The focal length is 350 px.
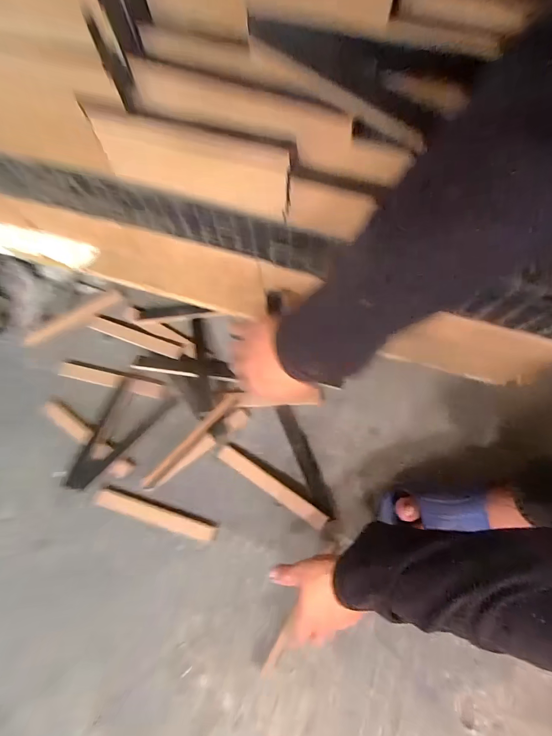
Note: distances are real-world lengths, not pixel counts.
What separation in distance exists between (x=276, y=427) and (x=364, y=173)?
364 mm

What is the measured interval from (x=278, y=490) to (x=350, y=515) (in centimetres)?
10.7

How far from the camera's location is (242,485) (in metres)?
0.506

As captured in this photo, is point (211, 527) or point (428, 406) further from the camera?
point (428, 406)

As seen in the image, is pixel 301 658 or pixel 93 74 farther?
pixel 301 658

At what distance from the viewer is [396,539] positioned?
0.337 metres

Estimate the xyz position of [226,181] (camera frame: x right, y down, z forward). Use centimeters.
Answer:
(-4.3, -16.1, 30.3)

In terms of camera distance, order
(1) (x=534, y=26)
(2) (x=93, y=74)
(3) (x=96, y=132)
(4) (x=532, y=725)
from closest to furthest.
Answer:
(1) (x=534, y=26)
(2) (x=93, y=74)
(3) (x=96, y=132)
(4) (x=532, y=725)

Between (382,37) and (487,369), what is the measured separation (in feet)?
1.146

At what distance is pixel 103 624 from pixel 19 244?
535 millimetres

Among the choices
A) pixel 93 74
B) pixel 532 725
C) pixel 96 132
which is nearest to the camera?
pixel 93 74

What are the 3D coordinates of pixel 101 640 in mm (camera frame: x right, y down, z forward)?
(-228, 357, 458)

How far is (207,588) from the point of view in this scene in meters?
0.478

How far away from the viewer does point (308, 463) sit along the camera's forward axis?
0.520 m

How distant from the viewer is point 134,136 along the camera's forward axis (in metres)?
0.292

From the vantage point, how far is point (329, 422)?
0.544m

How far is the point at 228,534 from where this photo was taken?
49.1cm

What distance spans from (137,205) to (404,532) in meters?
0.440

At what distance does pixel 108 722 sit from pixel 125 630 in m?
0.091

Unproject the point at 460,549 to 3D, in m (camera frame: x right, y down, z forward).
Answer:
(0.146, 0.143, 0.276)

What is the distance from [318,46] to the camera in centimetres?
23.1

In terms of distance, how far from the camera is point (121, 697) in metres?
0.436

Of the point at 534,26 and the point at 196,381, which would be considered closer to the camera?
the point at 534,26
